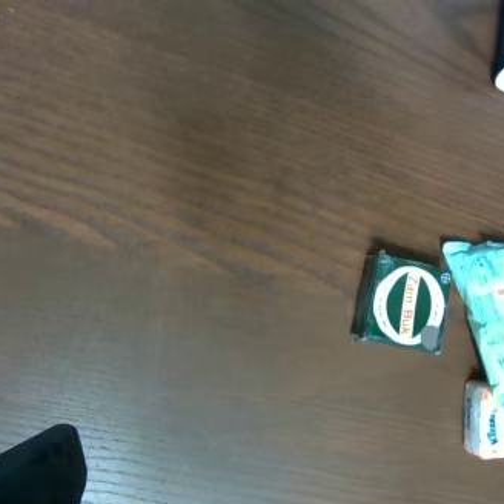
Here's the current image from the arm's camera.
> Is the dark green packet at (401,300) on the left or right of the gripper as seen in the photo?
right
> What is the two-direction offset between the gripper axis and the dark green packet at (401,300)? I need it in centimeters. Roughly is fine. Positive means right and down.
[6, 10]
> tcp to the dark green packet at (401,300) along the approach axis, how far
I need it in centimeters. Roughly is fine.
24
